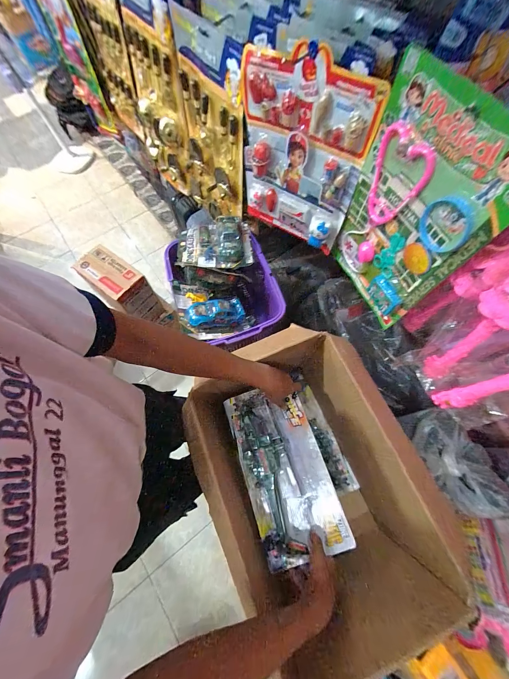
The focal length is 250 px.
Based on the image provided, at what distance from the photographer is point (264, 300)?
80.1 centimetres

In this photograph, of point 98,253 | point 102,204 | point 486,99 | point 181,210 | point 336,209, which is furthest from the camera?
point 102,204

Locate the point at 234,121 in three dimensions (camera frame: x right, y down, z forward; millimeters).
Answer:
(-50, -545, 615)

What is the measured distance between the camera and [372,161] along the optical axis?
47.6 cm

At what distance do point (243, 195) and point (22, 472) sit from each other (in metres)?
0.893

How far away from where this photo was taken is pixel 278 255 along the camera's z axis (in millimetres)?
1106

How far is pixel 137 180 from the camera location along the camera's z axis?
2.072 m

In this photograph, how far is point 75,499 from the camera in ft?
0.727

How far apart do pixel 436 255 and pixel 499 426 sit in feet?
2.930

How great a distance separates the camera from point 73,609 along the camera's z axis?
199 mm

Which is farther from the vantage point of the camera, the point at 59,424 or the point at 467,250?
the point at 467,250

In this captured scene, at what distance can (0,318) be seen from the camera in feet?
0.614

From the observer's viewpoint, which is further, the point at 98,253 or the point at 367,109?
the point at 98,253

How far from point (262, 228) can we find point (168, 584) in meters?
1.566

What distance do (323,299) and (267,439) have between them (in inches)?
26.81

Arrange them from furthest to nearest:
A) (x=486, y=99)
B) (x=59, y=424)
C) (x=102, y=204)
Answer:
(x=102, y=204), (x=486, y=99), (x=59, y=424)

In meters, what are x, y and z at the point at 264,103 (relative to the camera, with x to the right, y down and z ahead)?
(0.020, -0.499, 0.521)

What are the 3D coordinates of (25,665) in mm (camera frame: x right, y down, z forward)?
(-146, 208, 157)

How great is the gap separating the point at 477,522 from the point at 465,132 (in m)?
0.976

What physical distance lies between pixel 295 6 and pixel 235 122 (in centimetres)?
21.6

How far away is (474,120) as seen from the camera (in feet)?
1.019

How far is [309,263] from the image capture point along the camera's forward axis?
1.079m

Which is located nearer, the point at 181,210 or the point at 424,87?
the point at 424,87
